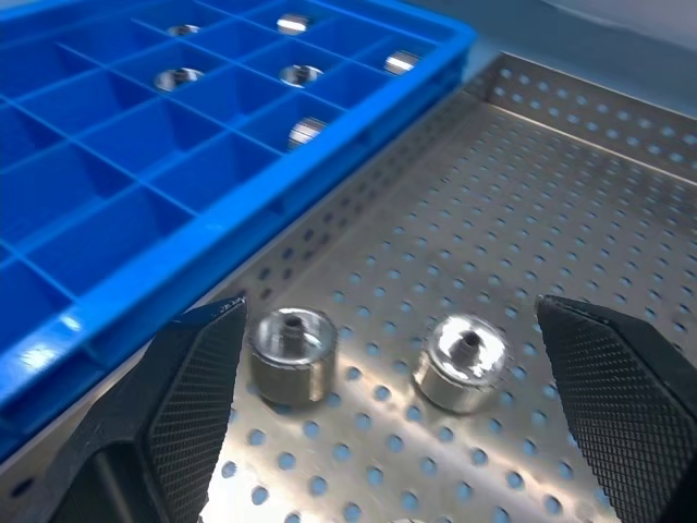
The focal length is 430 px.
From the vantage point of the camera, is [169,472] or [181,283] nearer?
[169,472]

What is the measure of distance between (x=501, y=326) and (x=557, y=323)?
13.5 centimetres

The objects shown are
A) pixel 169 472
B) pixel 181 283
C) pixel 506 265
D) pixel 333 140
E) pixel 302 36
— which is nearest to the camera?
pixel 169 472

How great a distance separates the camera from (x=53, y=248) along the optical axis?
0.182 meters

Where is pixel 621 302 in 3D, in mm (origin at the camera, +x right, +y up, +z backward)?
(157, -22, -239)

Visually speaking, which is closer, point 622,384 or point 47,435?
point 622,384

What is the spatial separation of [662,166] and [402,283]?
0.797 ft

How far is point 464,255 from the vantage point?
9.94 inches

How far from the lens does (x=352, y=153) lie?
23.6 centimetres

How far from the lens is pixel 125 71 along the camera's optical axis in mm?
284

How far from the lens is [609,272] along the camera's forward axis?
25.3cm

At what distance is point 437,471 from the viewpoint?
0.569 feet

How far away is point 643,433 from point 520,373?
146mm

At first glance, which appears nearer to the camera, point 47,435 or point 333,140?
point 47,435

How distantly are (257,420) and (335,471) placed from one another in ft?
0.127

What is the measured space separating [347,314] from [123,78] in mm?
208

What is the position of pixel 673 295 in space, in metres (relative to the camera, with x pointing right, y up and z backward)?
(0.191, -0.019, -0.244)

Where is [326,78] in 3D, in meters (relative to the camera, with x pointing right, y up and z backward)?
(-0.010, 0.122, -0.284)

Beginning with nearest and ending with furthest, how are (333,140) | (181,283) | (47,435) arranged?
1. (47,435)
2. (181,283)
3. (333,140)

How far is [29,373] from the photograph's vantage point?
4.88 inches

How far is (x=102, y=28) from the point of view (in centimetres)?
31.1

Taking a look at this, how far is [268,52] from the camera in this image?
1.017ft

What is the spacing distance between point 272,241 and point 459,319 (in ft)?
0.291
